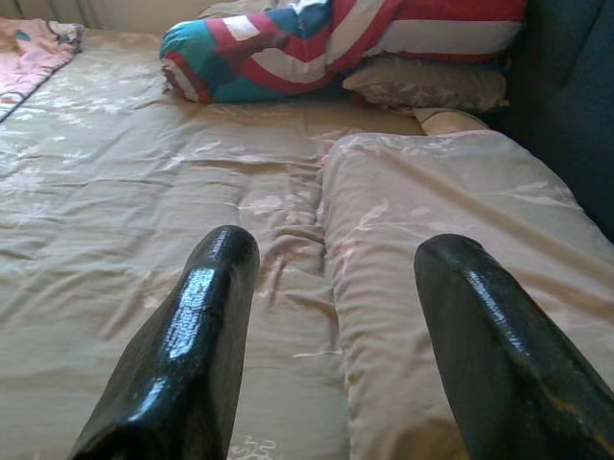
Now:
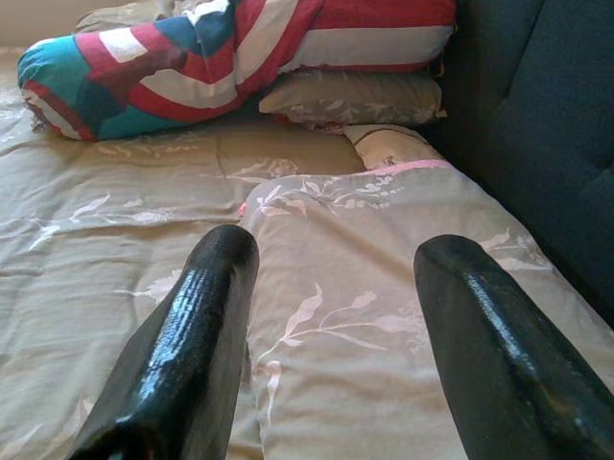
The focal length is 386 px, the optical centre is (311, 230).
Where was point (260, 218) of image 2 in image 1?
[341, 157]
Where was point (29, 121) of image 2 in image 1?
[160, 85]
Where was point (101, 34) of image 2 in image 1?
[224, 19]
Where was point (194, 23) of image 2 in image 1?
[298, 12]
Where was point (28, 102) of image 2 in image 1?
[165, 68]
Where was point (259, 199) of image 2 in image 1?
[341, 146]
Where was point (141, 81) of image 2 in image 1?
[252, 57]
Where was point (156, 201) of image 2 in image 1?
[255, 149]
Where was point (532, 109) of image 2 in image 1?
[586, 93]
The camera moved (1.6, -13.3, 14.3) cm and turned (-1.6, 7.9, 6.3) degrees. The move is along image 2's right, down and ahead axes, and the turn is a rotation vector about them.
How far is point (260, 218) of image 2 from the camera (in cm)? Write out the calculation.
Match in image 1: (341, 157)
Lens distortion: small
Without the rotation = (341, 157) rotated by (1.6, -7.9, -6.3) degrees = (279, 146)
Parallax in y = 146 − 218 = -72 px
Pixels from centre = 146 − 230 = -84 px
Depth = (focal length × move down − pixels from centre × move ahead) / parallax = (386 × (-13.3) − (-84) × 14.3) / (-72) = (-5133.8 − (-1201.2)) / (-72) = -3932.6 / (-72) = 54.6 cm
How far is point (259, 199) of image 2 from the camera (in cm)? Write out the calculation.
Match in image 1: (341, 146)
Lens distortion: small
Without the rotation = (341, 146) rotated by (1.6, -7.9, -6.3) degrees = (278, 135)
Parallax in y = 135 − 199 = -64 px
Pixels from centre = 135 − 230 = -95 px
Depth = (focal length × move down − pixels from centre × move ahead) / parallax = (386 × (-13.3) − (-95) × 14.3) / (-64) = (-5133.8 − (-1358.5)) / (-64) = -3775.3 / (-64) = 59.0 cm
